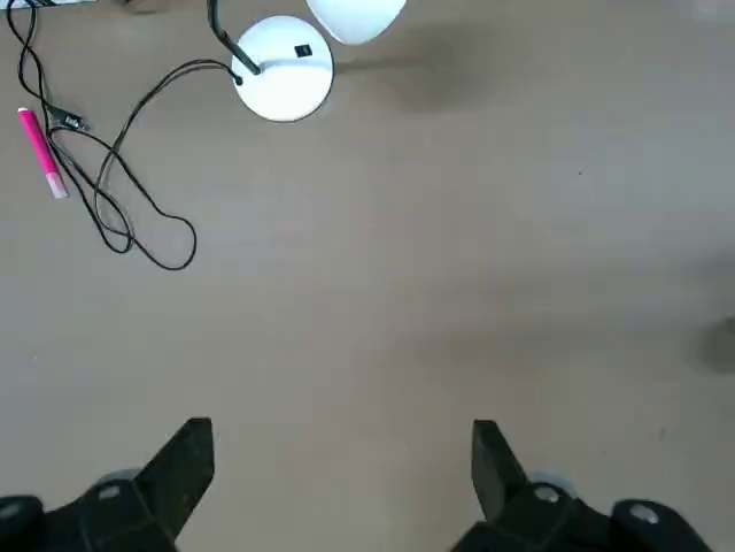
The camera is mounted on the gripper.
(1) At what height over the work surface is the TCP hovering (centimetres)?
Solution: 48.5 cm
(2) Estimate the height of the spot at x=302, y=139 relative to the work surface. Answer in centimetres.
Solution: 0.0 cm
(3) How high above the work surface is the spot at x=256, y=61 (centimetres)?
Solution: 1.8 cm
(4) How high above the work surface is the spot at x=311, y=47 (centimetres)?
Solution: 2.0 cm
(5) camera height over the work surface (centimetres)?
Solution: 63.6 cm
